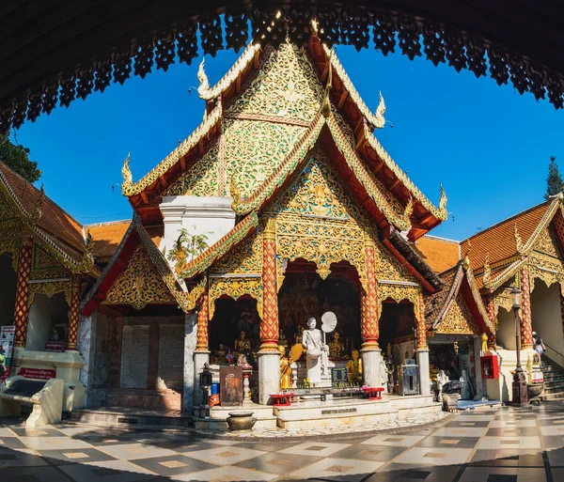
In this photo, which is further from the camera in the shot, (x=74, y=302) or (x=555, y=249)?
(x=555, y=249)

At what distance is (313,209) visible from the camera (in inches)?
422

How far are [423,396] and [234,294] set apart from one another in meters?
4.40

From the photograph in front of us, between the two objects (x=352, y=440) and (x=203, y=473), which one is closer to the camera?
(x=203, y=473)

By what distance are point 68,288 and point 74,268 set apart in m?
0.60

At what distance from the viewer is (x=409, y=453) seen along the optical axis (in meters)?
6.26

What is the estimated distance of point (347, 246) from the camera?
35.2ft

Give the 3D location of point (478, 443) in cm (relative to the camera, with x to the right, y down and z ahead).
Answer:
(253, 260, 677)

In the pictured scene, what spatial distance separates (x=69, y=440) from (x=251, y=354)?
4925 millimetres

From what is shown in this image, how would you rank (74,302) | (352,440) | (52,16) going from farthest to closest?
(74,302) → (352,440) → (52,16)

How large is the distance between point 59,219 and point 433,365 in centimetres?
1094

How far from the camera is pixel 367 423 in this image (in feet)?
30.1

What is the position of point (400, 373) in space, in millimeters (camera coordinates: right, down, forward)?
(2534, 2824, 11219)

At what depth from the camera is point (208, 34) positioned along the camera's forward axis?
3020 mm

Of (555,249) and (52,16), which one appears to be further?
(555,249)

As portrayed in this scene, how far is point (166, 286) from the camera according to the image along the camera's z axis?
10039 millimetres

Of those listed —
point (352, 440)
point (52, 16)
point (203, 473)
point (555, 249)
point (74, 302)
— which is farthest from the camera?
point (555, 249)

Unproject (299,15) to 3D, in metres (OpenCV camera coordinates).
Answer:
(0.10, -1.27, 2.97)

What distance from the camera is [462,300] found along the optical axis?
13.1 metres

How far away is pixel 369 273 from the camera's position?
10.7 metres

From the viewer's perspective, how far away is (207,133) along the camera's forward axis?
12164 millimetres

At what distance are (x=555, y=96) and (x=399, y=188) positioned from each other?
1058cm

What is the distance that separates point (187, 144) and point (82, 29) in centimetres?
913
